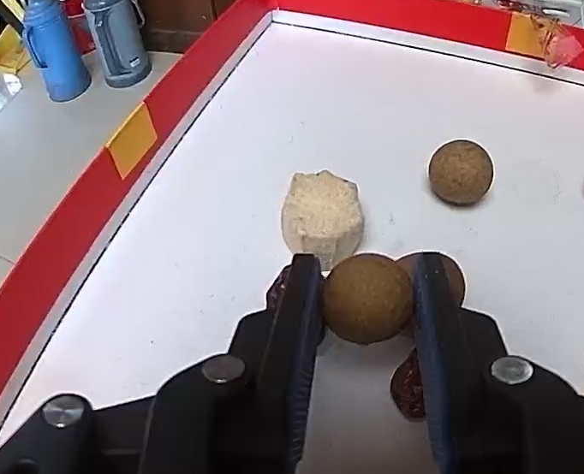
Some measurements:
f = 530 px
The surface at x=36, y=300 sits 151 millimeters from the camera.
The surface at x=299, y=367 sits 90 millimeters from the camera.
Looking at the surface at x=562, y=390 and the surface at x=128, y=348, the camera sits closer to the surface at x=562, y=390.
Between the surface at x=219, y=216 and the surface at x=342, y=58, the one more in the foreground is the surface at x=219, y=216.
